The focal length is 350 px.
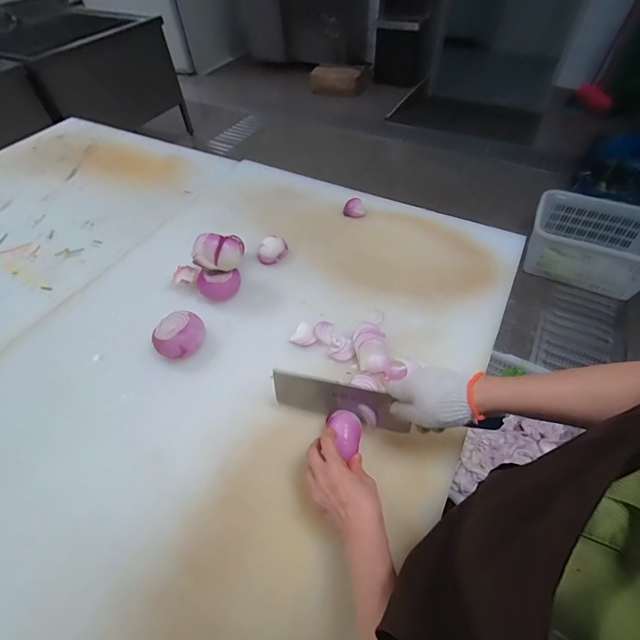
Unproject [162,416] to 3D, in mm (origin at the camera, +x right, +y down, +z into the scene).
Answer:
(-262, 160, 585)

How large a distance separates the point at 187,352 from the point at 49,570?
0.327 meters

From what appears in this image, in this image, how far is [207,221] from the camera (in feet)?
2.798

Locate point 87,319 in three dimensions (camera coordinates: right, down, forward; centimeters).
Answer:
(-43.3, 0.0, 65.7)

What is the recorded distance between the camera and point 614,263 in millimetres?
1538

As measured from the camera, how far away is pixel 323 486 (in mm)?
419

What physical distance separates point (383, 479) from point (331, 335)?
0.839ft

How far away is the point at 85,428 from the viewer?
22.21 inches

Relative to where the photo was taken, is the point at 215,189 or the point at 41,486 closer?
the point at 41,486

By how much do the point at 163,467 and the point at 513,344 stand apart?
1451 millimetres

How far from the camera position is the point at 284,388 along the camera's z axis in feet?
1.710

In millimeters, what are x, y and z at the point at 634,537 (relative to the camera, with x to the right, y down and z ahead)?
(167, 116, 187)

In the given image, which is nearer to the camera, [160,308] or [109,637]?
[109,637]

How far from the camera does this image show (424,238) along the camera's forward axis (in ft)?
2.581

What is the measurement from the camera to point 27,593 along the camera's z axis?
42.6 cm

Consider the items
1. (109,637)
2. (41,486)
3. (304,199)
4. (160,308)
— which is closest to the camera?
(109,637)

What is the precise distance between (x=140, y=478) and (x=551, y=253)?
1909 millimetres

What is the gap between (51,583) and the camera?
43.6cm

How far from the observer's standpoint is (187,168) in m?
0.981

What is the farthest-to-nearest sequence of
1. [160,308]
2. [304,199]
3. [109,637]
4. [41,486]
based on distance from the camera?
[304,199], [160,308], [41,486], [109,637]

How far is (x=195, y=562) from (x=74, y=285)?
1.948ft

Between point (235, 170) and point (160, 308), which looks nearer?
point (160, 308)

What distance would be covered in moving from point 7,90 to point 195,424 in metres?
2.172
